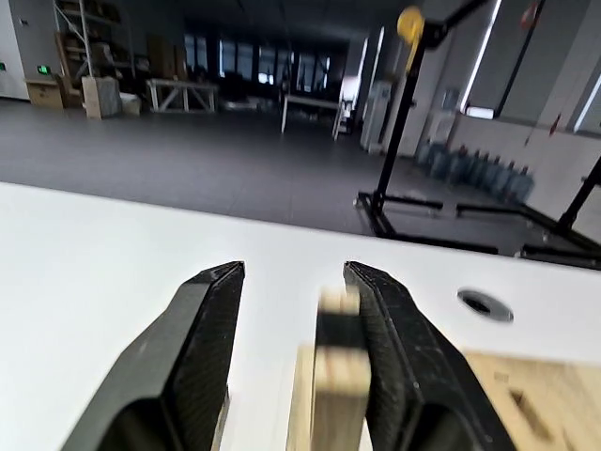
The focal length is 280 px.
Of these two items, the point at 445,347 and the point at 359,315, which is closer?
the point at 445,347

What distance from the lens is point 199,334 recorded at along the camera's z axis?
0.063 m

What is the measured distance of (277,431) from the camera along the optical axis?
0.183 metres

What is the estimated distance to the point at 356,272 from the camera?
8.8 centimetres

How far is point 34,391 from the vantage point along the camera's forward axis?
0.183m

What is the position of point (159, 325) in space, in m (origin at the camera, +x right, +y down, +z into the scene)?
(-0.031, 0.018, 0.064)

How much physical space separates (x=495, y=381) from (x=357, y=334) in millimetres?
195

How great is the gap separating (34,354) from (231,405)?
15.0cm

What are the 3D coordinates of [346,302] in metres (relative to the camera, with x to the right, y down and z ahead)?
(0.014, 0.016, 0.084)

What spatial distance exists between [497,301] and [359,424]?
0.354m

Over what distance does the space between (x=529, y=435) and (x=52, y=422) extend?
29.0 centimetres

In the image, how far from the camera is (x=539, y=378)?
211mm

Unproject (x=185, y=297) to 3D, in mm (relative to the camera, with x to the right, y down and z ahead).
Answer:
(-29, 13, 72)

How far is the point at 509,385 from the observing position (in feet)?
0.665

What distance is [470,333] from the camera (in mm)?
289

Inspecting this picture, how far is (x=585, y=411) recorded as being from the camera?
0.190m

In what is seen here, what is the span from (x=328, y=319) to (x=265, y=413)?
0.149m

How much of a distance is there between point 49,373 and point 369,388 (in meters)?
0.235

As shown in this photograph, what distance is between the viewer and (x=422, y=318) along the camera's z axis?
0.218 ft
